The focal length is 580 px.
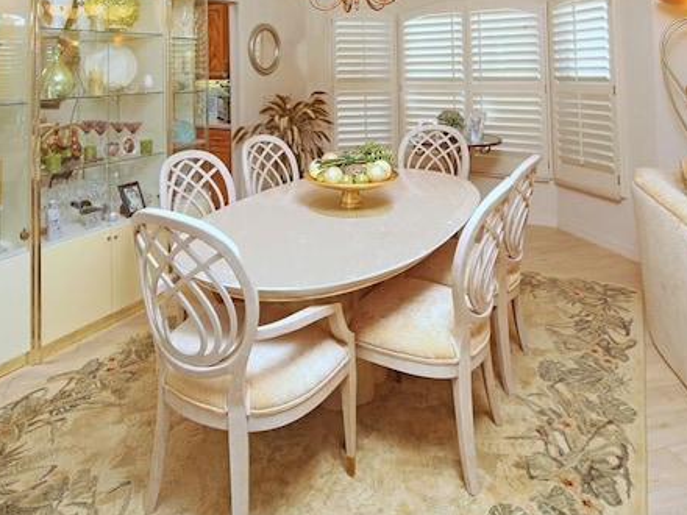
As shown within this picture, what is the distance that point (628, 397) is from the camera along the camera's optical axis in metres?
2.72

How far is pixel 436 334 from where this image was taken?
2.05 meters

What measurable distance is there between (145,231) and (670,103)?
4182mm

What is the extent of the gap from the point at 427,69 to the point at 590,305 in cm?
310

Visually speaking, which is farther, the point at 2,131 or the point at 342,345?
the point at 2,131

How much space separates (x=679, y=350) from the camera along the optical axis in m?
2.88

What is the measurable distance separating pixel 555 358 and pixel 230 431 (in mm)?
1995

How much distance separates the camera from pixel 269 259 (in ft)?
6.50

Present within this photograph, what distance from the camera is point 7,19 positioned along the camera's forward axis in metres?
2.68

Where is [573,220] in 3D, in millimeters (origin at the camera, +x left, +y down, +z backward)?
(-2106, -346, -5602)

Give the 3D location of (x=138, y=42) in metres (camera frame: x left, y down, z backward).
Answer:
(1.31, -1.37, -3.55)

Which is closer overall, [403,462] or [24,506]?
[24,506]

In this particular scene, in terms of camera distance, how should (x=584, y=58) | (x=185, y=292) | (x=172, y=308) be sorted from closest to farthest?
(x=185, y=292) < (x=172, y=308) < (x=584, y=58)

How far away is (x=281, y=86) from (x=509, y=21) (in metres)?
2.21

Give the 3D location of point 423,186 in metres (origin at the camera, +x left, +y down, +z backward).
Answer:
(-0.44, -0.40, -3.32)

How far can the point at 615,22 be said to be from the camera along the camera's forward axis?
469 centimetres

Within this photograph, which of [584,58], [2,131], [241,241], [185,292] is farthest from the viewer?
[584,58]

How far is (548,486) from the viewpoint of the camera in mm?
2114

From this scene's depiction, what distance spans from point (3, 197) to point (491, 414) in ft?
8.38

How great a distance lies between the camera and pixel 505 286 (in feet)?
8.54

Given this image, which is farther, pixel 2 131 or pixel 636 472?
pixel 2 131

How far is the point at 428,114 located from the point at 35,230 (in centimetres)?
419

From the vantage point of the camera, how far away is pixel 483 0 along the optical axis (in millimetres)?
5554
